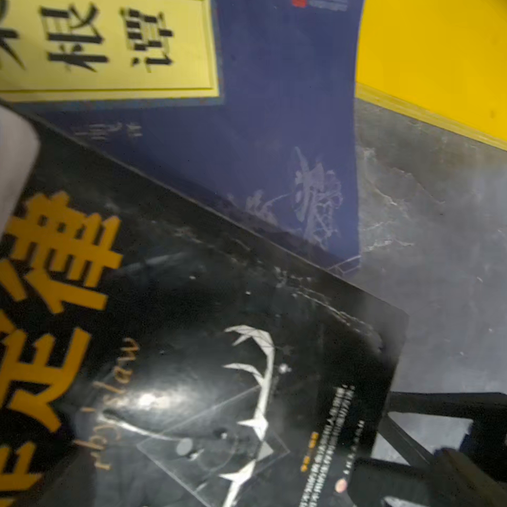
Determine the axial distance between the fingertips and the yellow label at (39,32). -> 4.4 centimetres
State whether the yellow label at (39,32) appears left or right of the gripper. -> Left
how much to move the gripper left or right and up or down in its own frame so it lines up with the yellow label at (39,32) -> Left: 5.3 centimetres; up: 9.8 centimetres
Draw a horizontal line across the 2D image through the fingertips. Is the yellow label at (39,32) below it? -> No
